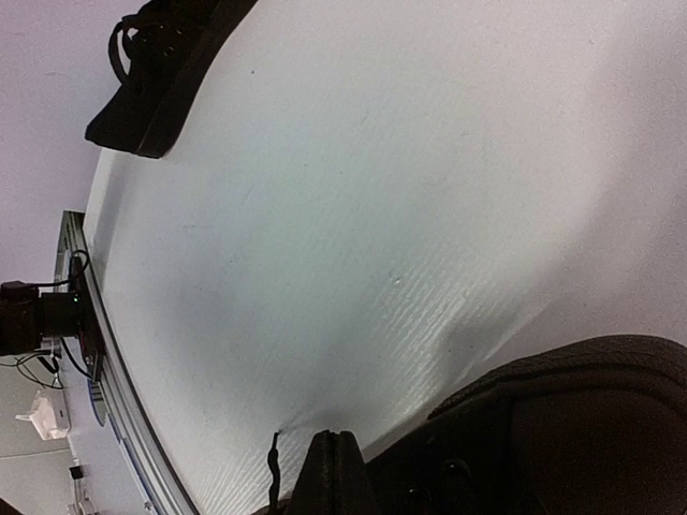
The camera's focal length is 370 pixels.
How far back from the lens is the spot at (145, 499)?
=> Around 30.2 cm.
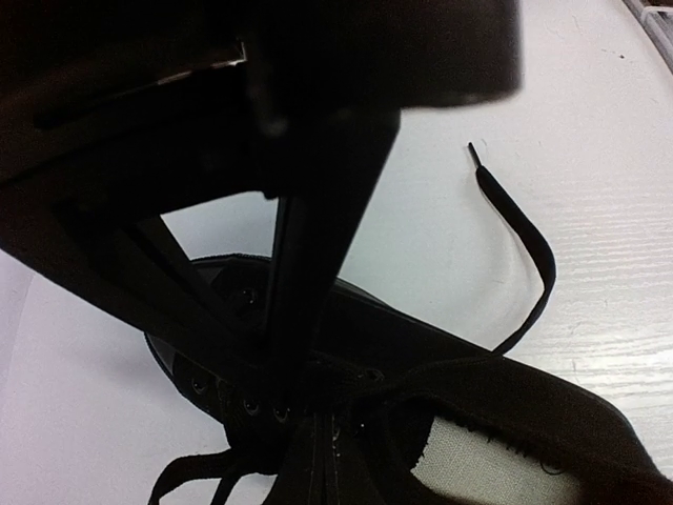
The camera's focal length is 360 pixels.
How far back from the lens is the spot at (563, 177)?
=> Around 15.9 cm.
